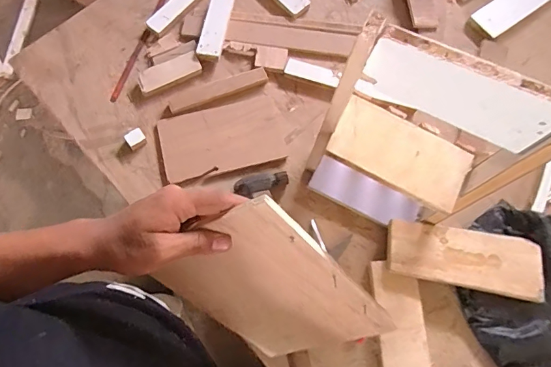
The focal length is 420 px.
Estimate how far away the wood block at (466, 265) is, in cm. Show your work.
Endpoints: (387, 248), (543, 274)
Actual size ~ 24.3 cm
Apparent size = sqrt((543 - 387)**2 + (274 - 248)**2) = 158 px
Distance from the camera = focal length * actual size / apparent size = 420 * 24.3 / 158 = 64.6 cm
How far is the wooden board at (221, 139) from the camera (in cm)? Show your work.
Endpoints: (160, 157), (285, 125)
Actual size ~ 22.9 cm
Apparent size = sqrt((285 - 160)**2 + (157 - 125)**2) = 129 px
Distance from the camera = focal length * actual size / apparent size = 420 * 22.9 / 129 = 74.6 cm
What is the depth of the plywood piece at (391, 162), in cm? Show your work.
Endpoints: (337, 123), (461, 187)
Actual size ~ 18.7 cm
Apparent size = sqrt((461 - 337)**2 + (187 - 123)**2) = 140 px
Distance from the camera = focal length * actual size / apparent size = 420 * 18.7 / 140 = 56.1 cm
